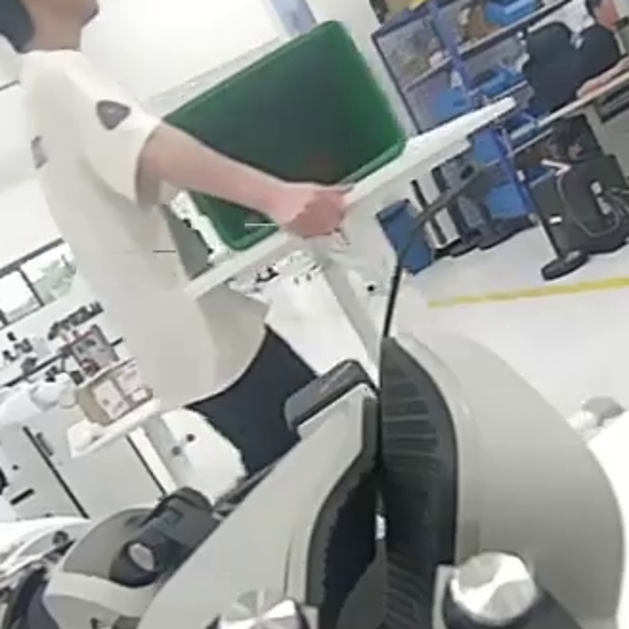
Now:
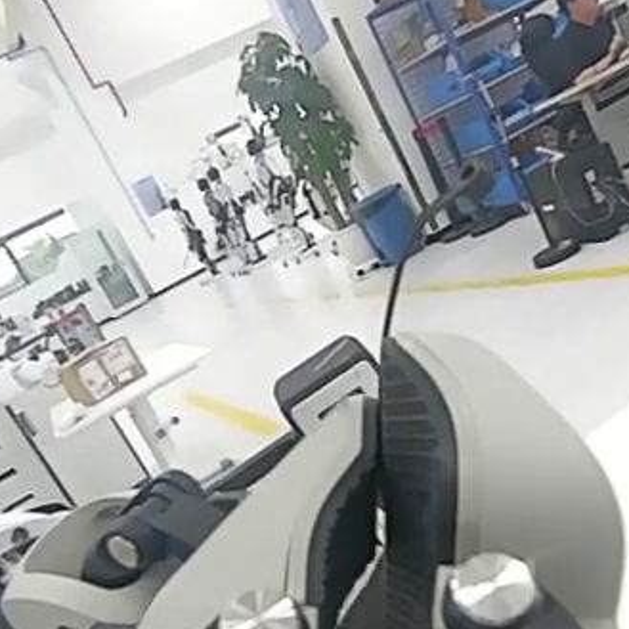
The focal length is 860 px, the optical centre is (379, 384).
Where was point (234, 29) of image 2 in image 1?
[240, 50]
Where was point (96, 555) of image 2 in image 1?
[121, 558]
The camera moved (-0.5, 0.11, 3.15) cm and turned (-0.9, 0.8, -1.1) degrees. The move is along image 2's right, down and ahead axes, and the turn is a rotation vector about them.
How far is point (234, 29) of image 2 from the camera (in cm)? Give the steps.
In image 1: (240, 50)
Lens distortion: small
Corrected for the turn = (240, 50) rotated by (0.9, -0.8, 1.1) degrees = (233, 31)
Disparity in y = 31 - 29 = 2 px, too small to triangulate
Estimated depth: about 636.6 cm
